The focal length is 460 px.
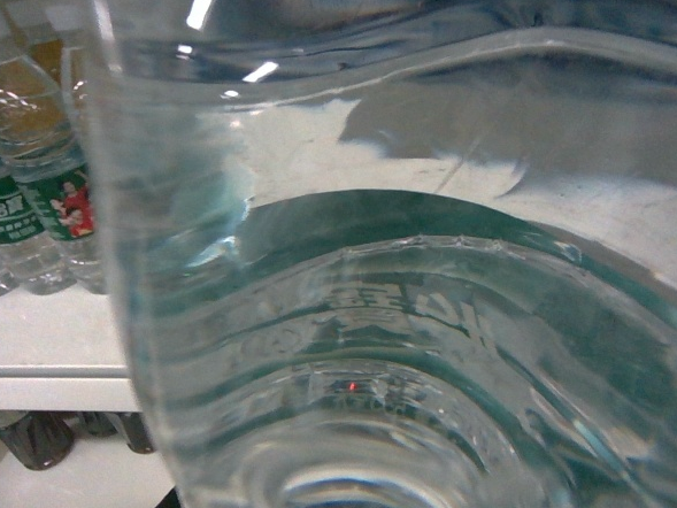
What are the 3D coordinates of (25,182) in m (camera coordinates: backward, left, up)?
(-0.343, 0.234, 0.054)

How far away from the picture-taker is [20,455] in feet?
1.911

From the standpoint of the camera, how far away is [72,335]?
0.387 m

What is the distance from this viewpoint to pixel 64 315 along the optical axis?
0.409 m

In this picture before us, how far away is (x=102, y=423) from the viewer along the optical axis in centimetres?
62.6

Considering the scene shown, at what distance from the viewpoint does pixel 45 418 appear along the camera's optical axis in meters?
0.597

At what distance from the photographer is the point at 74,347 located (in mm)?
373

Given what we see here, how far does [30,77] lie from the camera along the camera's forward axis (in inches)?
11.77

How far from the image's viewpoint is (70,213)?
1.142 feet

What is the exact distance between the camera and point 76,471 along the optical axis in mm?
613

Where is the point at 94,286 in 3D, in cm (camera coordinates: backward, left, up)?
(-40.9, 21.8, -3.0)

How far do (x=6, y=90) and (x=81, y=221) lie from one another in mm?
100

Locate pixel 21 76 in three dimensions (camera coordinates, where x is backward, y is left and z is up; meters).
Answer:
(-0.299, 0.206, 0.116)
